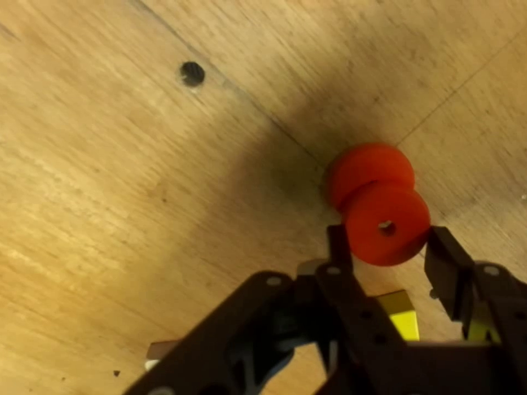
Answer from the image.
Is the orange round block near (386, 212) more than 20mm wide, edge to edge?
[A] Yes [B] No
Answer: [A] Yes
